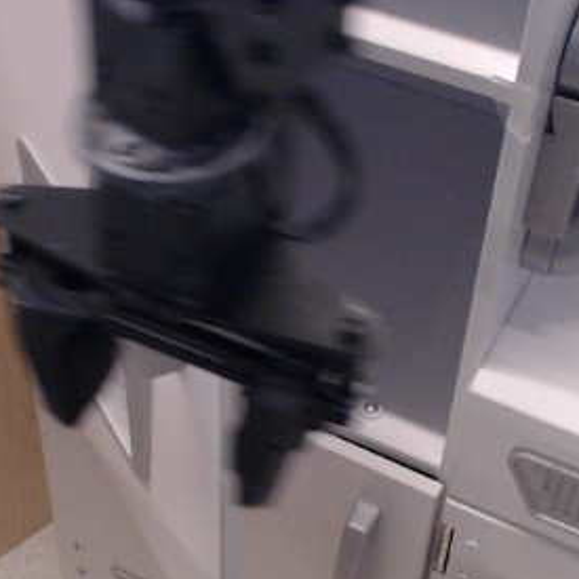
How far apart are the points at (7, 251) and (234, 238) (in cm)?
6.9
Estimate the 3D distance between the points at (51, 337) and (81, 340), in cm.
1.5
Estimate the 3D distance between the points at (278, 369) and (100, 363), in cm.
7.2
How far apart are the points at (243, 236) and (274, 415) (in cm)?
4.2
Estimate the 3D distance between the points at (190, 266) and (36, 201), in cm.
5.3
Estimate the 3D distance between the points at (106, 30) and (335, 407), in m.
0.107
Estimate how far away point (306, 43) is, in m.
0.250
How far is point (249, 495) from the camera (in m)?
0.330
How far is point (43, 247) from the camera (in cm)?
31.9
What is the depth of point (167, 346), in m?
0.317
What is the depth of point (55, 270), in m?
0.317
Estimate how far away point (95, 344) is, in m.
0.345
